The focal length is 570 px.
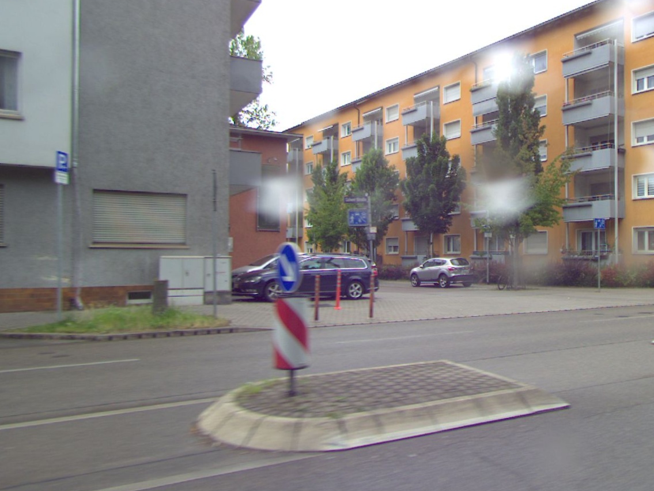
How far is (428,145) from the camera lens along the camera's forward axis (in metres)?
39.8

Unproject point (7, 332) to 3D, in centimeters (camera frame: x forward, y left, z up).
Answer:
(1146, 587, -155)

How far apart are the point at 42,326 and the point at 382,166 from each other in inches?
1432

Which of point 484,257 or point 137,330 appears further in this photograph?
point 484,257

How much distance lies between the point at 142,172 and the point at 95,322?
18.4 ft

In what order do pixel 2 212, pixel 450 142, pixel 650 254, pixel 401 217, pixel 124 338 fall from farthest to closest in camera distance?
1. pixel 401 217
2. pixel 450 142
3. pixel 650 254
4. pixel 2 212
5. pixel 124 338

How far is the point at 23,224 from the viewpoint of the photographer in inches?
592

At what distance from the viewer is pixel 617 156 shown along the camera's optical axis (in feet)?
96.9

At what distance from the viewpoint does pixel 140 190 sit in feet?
53.2

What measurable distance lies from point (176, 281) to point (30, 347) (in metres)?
6.86

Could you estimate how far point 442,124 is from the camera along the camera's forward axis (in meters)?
43.1

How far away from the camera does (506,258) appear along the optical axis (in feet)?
99.1

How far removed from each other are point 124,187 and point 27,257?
2.80m

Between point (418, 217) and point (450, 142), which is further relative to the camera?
point (450, 142)

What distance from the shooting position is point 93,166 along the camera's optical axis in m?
15.6

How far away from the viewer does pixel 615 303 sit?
1559 cm

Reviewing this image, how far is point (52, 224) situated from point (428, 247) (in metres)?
33.0

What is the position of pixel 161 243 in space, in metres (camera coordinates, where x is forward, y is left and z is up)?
(16.29, 4.46, 0.06)

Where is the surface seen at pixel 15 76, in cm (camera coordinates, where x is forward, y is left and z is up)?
(1468, 735, 390)

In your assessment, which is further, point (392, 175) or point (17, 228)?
point (392, 175)

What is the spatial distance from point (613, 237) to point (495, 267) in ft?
22.1

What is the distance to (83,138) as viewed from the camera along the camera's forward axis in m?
15.6

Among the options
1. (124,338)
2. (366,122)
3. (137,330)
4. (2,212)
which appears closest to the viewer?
(124,338)
